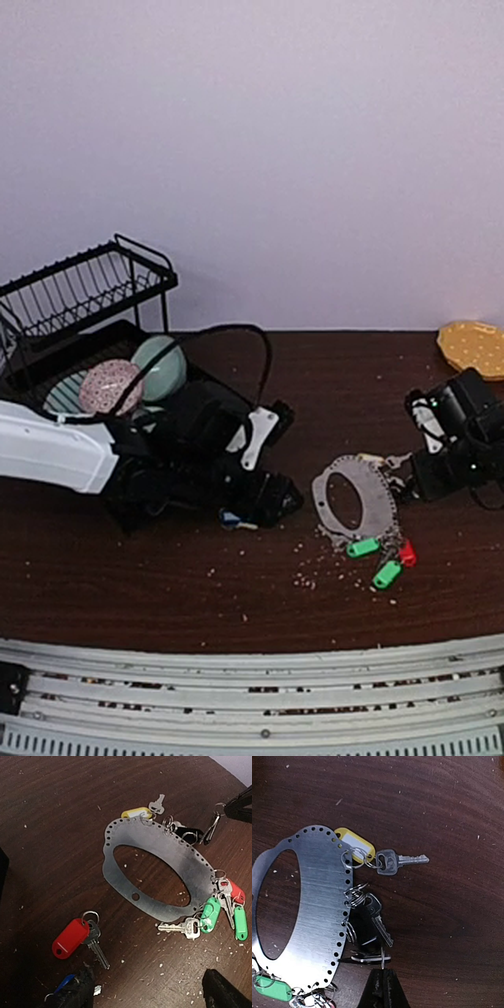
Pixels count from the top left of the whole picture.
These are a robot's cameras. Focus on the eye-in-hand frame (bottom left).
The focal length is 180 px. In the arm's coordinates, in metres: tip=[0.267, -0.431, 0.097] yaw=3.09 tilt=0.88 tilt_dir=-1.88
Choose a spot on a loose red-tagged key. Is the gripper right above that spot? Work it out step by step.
Loose red-tagged key: at (71, 937)
Spot straight below the gripper: (125, 970)
Offset right in the image ≈ -0.058 m
Offset up in the image ≈ 0.030 m
Image right, in the arm's axes = (cos(yaw), sin(yaw)) = (cos(3.09), sin(3.09)) = (-0.999, 0.052)
Image up, in the arm's axes = (-sin(yaw), cos(yaw)) = (-0.052, -0.999)
Move = offset right × image right + offset up × image up = -0.058 × (-0.999, 0.052) + 0.030 × (-0.052, -0.999) = (0.056, -0.033) m
New position = tip + move = (0.267, -0.431) + (0.056, -0.033) = (0.323, -0.464) m
Length of the move = √(0.056² + (-0.033)²) = 0.065 m
Lined up (within 0.02 m)? 0.065 ≥ 0.02, so no
